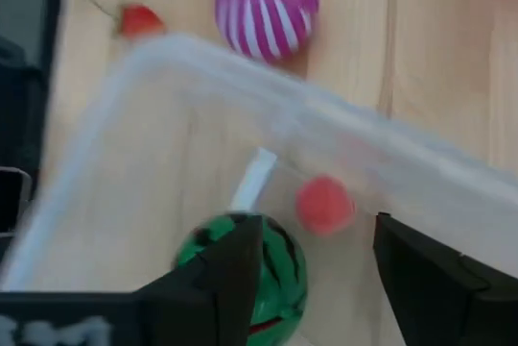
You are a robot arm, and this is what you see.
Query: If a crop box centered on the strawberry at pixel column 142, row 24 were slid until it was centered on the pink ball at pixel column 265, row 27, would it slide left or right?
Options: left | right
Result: right
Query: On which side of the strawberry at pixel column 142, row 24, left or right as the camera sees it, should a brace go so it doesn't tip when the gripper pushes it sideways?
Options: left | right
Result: left
